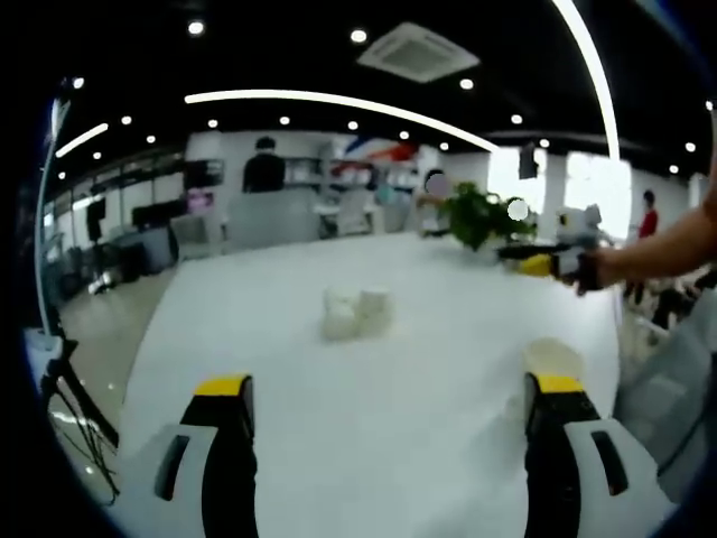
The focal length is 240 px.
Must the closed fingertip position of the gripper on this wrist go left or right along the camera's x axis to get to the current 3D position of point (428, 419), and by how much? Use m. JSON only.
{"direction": "right", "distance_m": 0.055}

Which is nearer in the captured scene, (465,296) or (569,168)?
(465,296)

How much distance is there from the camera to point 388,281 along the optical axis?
0.65 metres

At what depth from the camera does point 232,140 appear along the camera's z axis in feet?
11.78

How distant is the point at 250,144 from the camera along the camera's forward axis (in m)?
3.85

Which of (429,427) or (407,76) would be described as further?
(407,76)

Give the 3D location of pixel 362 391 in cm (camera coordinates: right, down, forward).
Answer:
(-2.7, 15.0, 28.2)

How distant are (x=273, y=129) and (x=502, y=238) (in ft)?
16.97

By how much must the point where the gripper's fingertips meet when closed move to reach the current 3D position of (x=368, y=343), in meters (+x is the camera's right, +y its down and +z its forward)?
(-0.022, 0.062, 0.261)

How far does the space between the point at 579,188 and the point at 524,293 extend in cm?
529.9

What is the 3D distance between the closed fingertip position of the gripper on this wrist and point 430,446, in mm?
161

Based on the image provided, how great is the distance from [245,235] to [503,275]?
3.493 ft

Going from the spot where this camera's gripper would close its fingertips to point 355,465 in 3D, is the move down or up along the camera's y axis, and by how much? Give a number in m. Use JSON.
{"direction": "down", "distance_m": 0.136}

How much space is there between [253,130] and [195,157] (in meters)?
1.36

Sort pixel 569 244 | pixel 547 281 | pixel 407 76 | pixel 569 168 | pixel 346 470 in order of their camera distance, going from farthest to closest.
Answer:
pixel 569 168
pixel 407 76
pixel 547 281
pixel 569 244
pixel 346 470

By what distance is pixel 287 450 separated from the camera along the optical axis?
185 mm

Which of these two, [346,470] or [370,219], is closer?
[346,470]

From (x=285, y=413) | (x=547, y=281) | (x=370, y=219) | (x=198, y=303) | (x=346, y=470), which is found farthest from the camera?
(x=370, y=219)

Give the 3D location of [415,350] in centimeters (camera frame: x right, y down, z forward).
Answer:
(5.2, 12.0, 37.0)

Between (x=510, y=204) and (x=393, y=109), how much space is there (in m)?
3.97

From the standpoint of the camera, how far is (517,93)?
252.2 cm

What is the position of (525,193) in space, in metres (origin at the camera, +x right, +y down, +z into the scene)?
(3.459, -1.988, 4.793)

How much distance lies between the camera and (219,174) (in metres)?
2.24

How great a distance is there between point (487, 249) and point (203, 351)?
91.0 cm

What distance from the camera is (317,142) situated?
184.08 inches

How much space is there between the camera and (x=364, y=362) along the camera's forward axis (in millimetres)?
339

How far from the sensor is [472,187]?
2.855 feet
